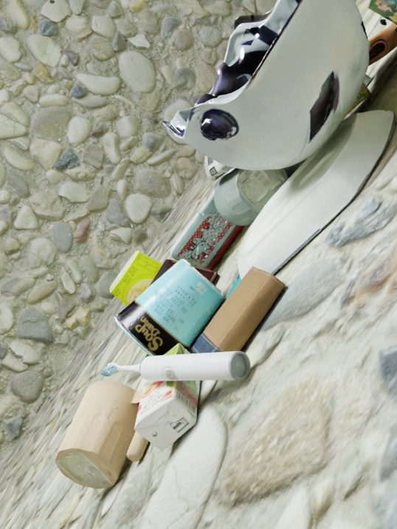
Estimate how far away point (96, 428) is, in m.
0.78
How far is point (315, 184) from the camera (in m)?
0.74
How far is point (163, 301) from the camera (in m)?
0.83
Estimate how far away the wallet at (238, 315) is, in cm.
70.4
